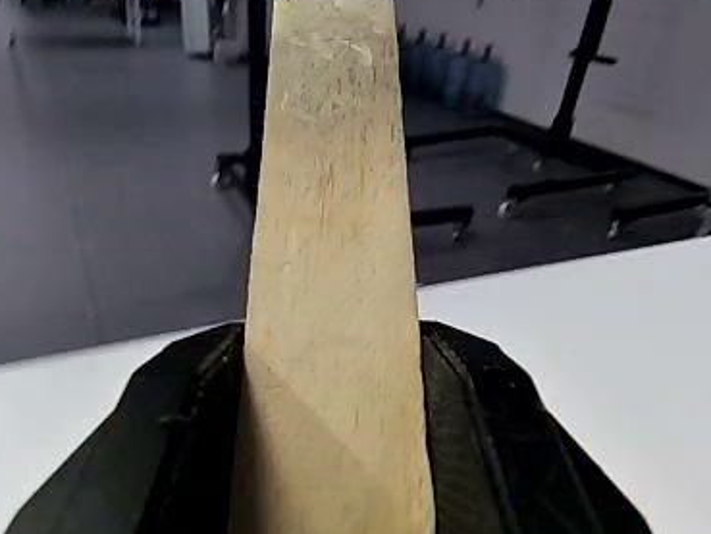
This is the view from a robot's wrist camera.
the surface at (291, 396) observed depth: 0.086m
real distance the surface at (463, 380) to the surface at (278, 529): 0.032m
Euclidean the surface at (270, 295)–the surface at (336, 54): 0.061m
direct distance the surface at (332, 330)–the surface at (291, 396): 0.013m
